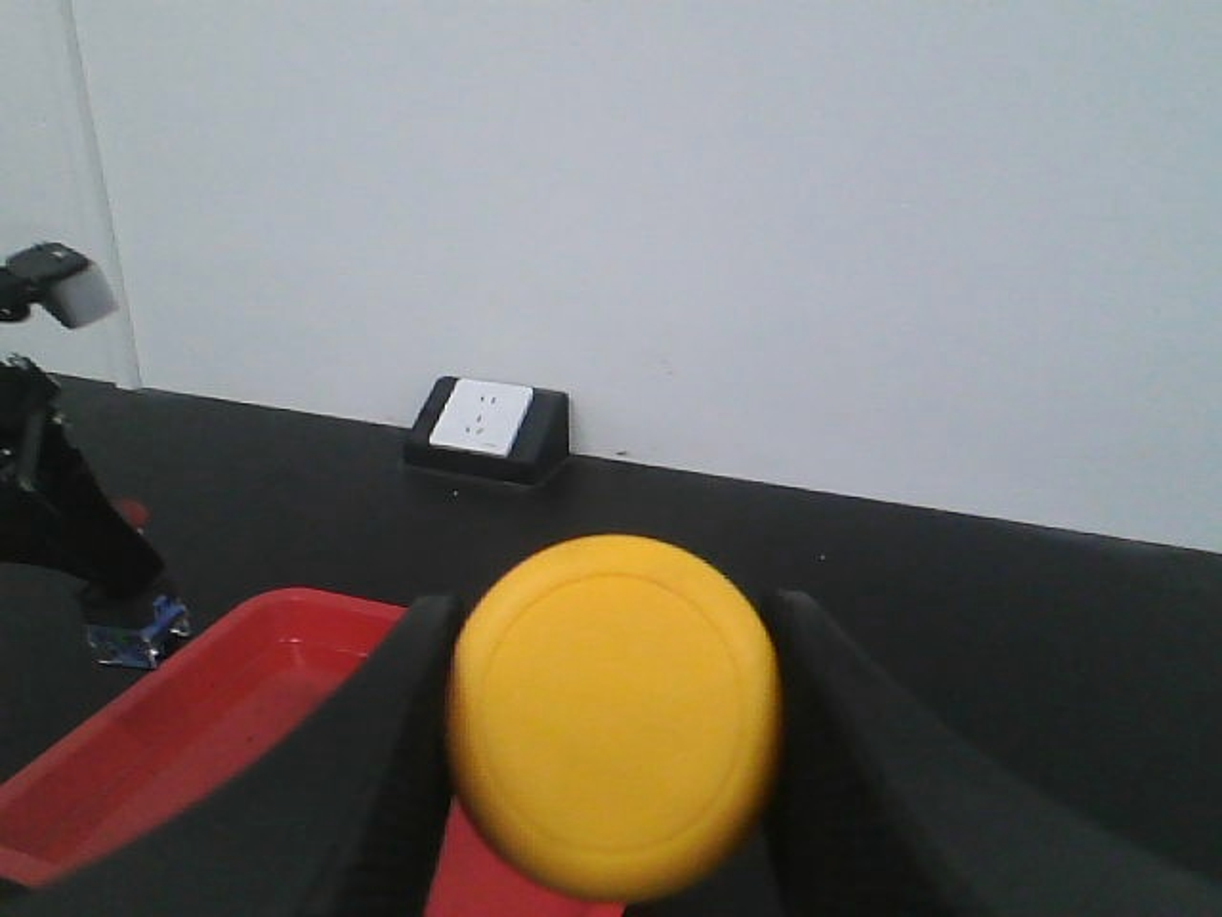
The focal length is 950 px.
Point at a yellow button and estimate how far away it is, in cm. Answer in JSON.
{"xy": [617, 686], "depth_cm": 9.4}
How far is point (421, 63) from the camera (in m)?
0.897
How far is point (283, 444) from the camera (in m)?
1.011
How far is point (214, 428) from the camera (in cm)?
105.5
